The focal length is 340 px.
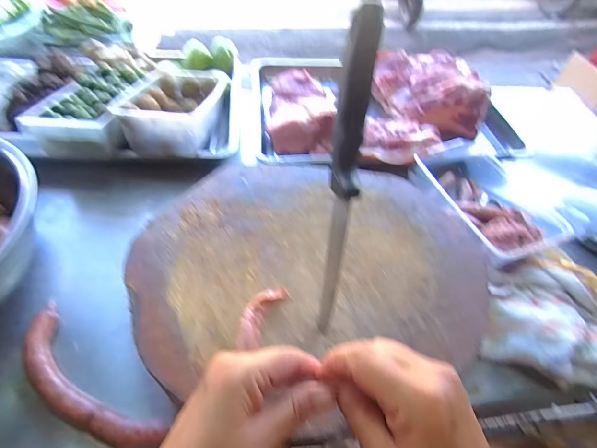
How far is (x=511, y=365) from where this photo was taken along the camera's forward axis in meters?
0.467

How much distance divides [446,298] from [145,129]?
1.823 ft

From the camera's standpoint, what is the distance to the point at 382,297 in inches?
17.02

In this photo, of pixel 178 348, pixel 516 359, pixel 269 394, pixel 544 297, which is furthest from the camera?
pixel 544 297

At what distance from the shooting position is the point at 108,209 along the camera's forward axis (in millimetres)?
676

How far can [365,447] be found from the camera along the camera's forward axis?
0.672ft

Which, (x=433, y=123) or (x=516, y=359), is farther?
(x=433, y=123)

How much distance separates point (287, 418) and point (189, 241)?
30.3cm

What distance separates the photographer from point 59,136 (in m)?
0.581

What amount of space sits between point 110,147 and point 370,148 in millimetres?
477

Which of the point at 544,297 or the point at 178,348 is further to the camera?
the point at 544,297

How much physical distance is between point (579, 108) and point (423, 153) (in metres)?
0.678

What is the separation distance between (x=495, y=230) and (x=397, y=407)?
454 millimetres

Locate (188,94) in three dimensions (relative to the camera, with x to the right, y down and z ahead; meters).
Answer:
(-0.246, -0.288, 0.759)

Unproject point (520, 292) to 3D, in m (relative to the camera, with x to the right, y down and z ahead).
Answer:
(0.340, 0.105, 0.521)

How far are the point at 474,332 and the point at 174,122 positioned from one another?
571 millimetres

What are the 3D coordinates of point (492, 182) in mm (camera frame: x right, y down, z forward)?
(377, -79, 661)

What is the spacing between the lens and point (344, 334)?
0.396 metres

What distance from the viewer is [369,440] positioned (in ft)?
0.669

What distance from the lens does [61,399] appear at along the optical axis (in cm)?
39.5

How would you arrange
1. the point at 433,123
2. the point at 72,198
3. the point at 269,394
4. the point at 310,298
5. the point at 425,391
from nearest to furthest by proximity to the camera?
1. the point at 425,391
2. the point at 269,394
3. the point at 310,298
4. the point at 72,198
5. the point at 433,123

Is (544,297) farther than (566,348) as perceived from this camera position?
Yes

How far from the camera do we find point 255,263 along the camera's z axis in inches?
17.66
